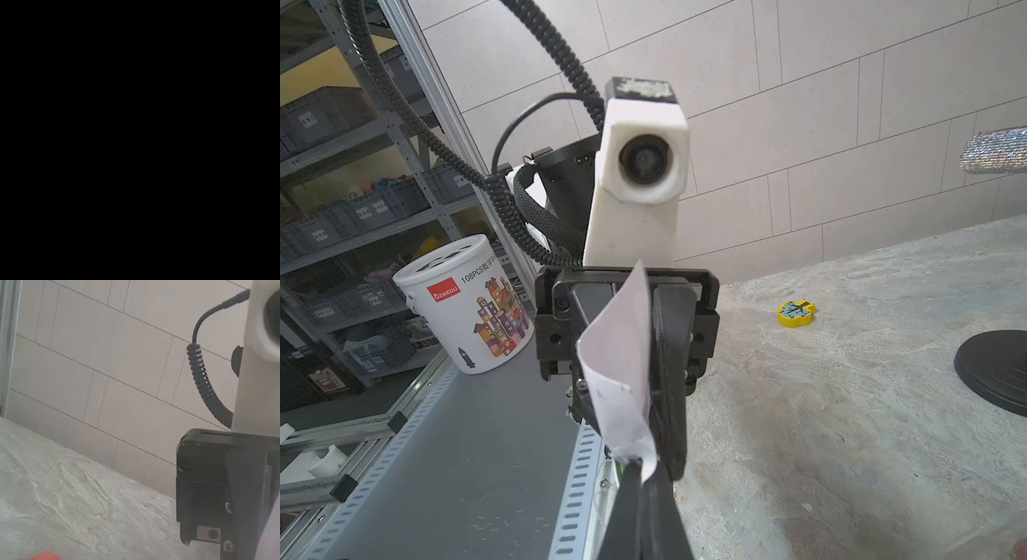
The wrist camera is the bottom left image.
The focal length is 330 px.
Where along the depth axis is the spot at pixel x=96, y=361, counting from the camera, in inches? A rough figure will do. About 32 inches from the camera.
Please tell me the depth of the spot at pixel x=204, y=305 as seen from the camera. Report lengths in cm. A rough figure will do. The camera is 68 centimetres from the spot at pixel x=204, y=305.
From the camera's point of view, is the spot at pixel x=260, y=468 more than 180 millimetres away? no
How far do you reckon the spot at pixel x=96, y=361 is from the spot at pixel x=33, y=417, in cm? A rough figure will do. ~22 centimetres
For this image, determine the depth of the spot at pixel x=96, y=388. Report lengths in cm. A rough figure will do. Looks like 82 centimetres.
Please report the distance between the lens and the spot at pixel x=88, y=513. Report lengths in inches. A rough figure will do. That's 23 inches.
